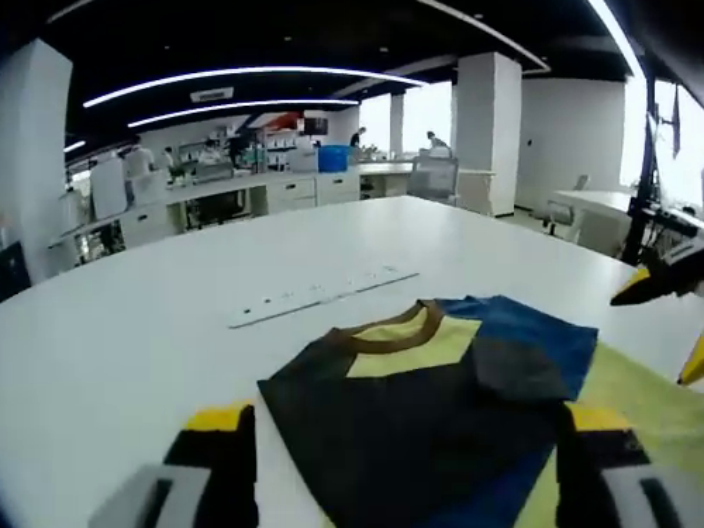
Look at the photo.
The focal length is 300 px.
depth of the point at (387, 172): 9.0 ft
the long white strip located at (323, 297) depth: 1.3 ft
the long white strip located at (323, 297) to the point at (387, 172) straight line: 8.3 ft
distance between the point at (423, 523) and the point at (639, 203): 3.0 ft
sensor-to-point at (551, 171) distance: 12.4 ft
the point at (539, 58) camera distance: 9.9 ft
